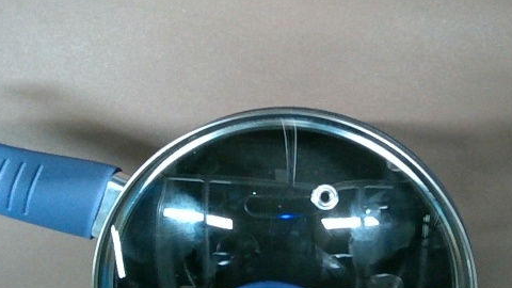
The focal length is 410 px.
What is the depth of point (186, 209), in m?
0.182
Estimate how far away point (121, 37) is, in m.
0.255
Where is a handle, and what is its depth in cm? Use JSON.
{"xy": [45, 190], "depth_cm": 18.4}
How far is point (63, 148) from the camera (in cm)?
26.8
